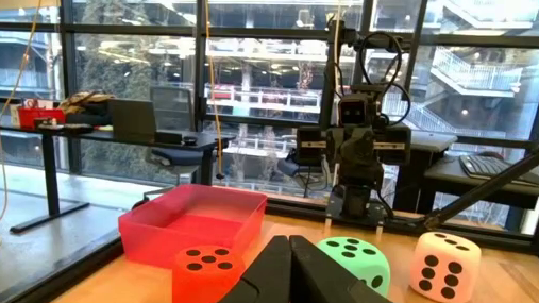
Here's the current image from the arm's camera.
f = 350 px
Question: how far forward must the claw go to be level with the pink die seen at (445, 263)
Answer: 12.0 inches in the pointing direction.

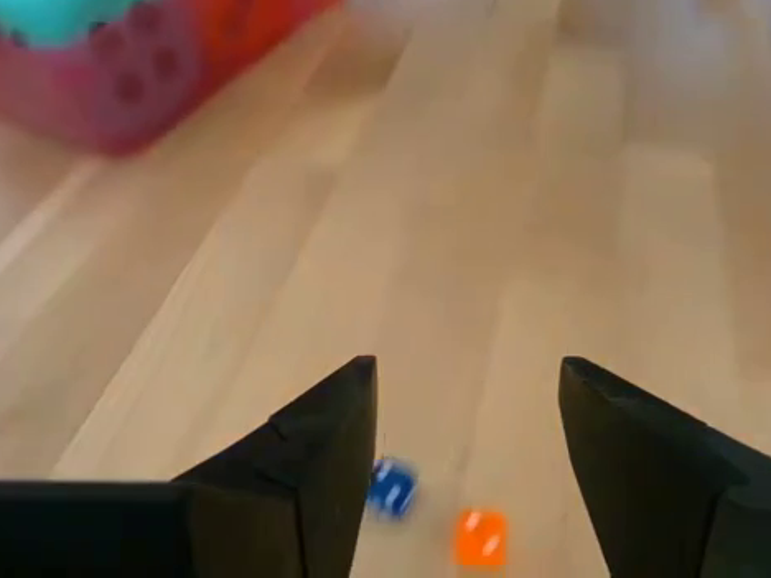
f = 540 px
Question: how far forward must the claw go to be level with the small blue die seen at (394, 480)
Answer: 2.3 inches in the pointing direction.

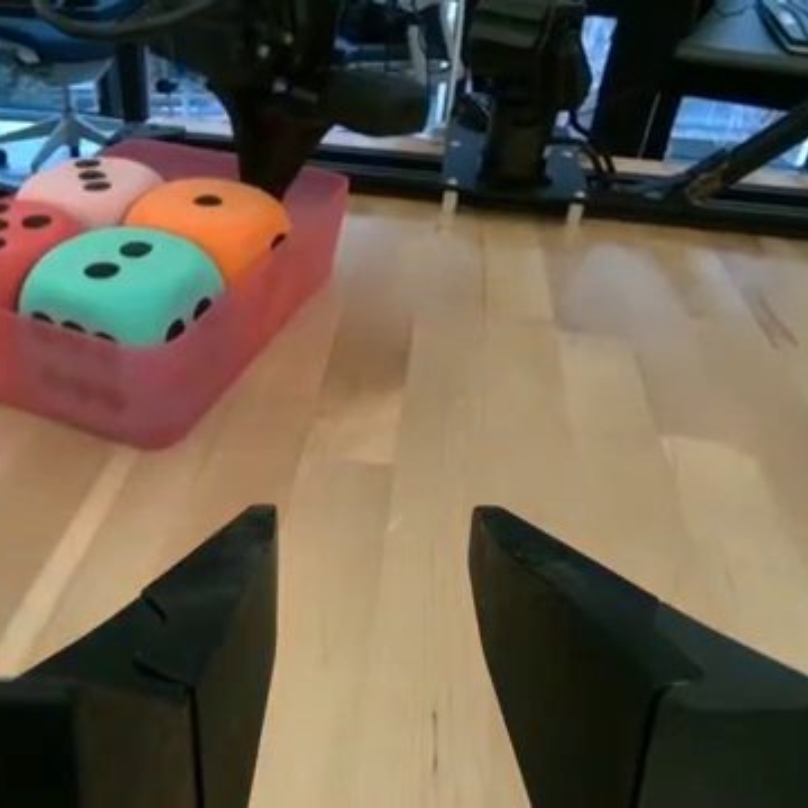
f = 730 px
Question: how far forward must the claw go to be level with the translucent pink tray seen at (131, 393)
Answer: 9.0 inches in the pointing direction.

